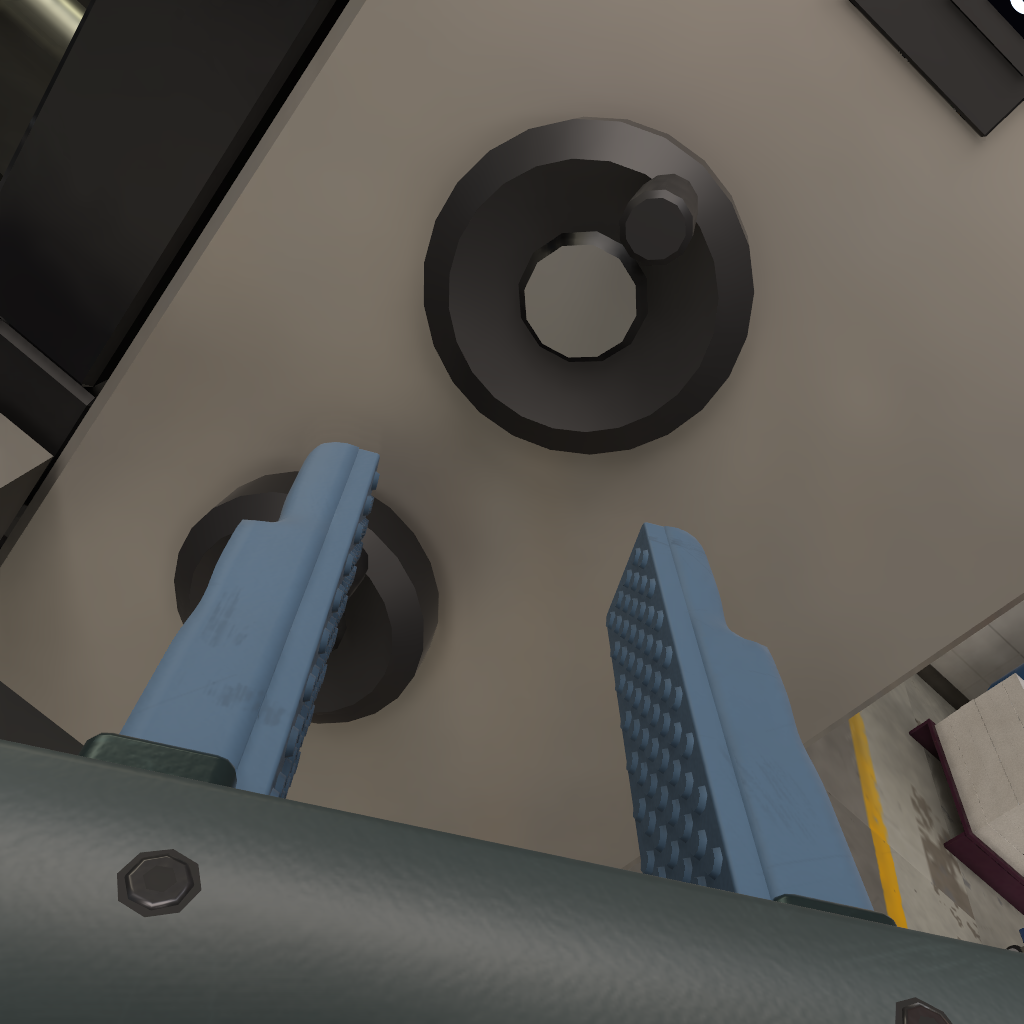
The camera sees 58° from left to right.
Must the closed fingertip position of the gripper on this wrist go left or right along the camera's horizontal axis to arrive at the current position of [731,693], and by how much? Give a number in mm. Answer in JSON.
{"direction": "right", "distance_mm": 29}

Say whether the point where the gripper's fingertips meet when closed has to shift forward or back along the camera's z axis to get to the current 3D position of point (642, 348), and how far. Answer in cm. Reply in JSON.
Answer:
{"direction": "forward", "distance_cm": 10.1}

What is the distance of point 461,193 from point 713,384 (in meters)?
0.084

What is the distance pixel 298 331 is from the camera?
30.6cm

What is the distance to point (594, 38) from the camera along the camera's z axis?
0.253m

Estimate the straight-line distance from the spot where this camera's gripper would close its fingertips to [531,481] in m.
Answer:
0.159

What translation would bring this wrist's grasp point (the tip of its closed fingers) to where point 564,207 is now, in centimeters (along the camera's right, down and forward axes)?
(1.6, -8.3, 8.9)

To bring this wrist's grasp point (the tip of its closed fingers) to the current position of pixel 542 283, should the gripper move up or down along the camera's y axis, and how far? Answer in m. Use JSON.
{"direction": "up", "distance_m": 0.065}

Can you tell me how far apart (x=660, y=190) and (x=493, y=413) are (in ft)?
0.297

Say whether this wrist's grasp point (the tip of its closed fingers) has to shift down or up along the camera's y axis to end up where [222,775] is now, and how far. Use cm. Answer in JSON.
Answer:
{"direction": "down", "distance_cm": 1.7}

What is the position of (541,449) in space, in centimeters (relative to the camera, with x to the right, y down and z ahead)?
(1.0, -2.0, 30.5)

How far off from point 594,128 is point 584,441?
0.270 ft

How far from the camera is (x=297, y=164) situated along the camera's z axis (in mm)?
283

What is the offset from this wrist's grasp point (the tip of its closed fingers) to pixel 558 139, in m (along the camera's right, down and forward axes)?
(0.014, -0.098, 0.082)

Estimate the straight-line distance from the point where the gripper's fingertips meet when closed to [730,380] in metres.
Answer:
0.154

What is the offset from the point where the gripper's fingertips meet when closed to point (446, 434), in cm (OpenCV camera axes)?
(-2.0, -3.0, 15.7)

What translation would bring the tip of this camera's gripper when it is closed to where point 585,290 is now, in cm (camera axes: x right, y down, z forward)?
(2.2, -6.3, 9.3)

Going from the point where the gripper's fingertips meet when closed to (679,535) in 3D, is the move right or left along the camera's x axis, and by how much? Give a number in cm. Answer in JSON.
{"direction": "right", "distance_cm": 2.9}

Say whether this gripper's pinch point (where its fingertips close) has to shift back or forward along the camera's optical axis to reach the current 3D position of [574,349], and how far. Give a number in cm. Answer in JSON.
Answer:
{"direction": "forward", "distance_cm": 10.1}

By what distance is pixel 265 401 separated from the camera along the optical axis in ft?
1.046
